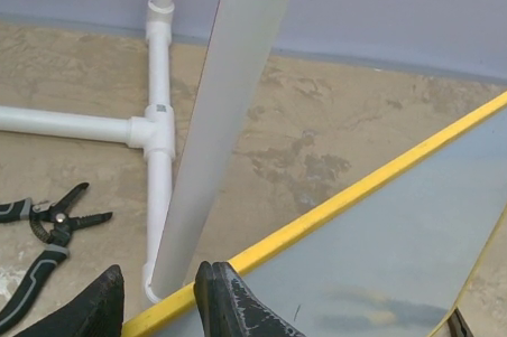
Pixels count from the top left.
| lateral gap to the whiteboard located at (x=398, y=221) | 105 mm right |
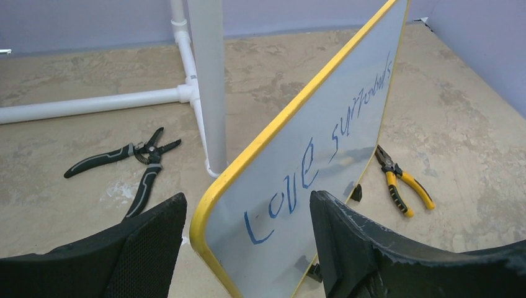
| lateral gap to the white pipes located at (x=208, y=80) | 45 mm left |
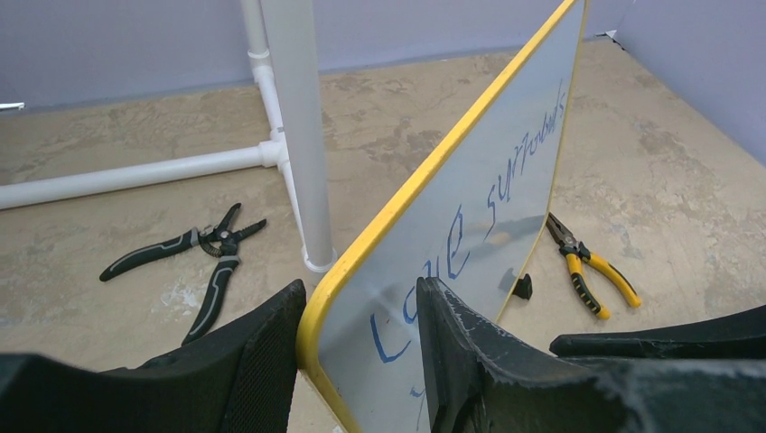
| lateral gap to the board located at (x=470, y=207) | 55 mm right |
